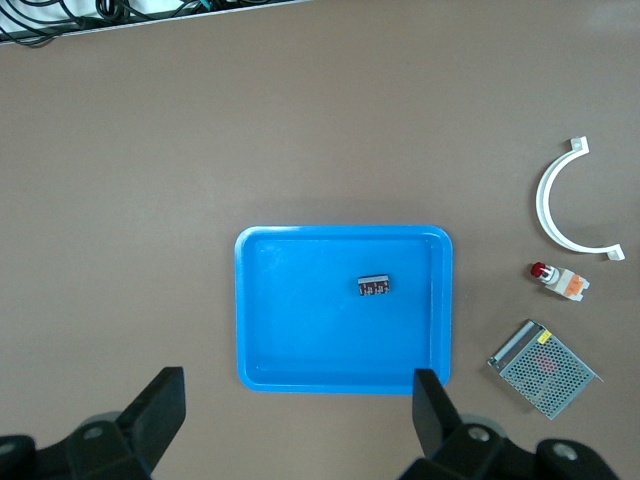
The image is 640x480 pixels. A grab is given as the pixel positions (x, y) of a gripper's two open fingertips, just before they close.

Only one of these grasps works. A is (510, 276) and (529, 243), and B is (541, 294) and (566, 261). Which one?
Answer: B

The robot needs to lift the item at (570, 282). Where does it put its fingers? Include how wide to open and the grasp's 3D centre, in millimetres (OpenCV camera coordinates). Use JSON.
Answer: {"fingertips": [[544, 294], [563, 262]], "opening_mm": 58, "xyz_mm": [362, 54, 602]}

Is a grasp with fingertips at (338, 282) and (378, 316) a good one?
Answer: No

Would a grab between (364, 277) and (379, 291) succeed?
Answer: No

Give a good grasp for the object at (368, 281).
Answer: [[372, 268], [374, 298]]

